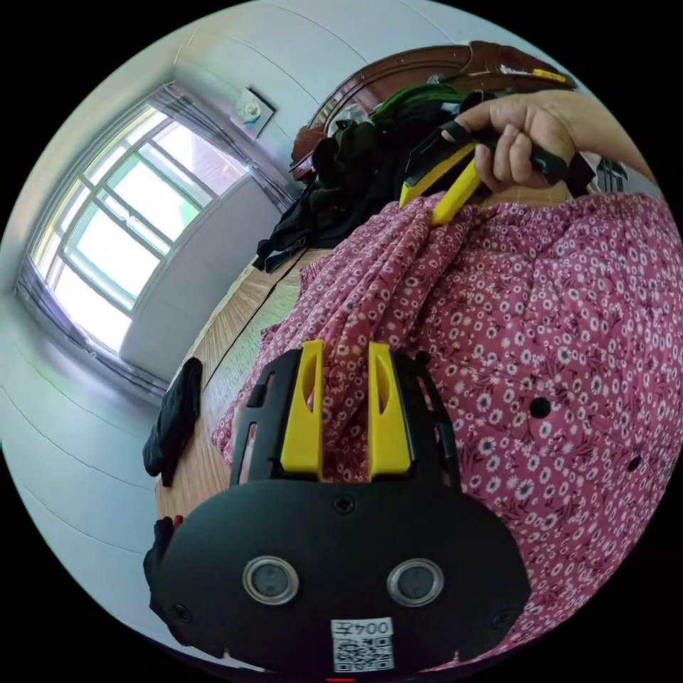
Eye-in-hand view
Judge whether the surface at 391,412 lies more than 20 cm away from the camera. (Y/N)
N.
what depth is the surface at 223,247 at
Roughly 177.2 cm from the viewpoint.
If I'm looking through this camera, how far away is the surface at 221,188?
154.8 cm.
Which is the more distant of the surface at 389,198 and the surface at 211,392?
The surface at 211,392 lies farther out.
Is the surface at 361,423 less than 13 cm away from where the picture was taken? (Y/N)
N.
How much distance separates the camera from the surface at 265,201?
185.3 cm from the camera.
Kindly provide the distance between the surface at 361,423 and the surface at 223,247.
Around 235.5 cm.
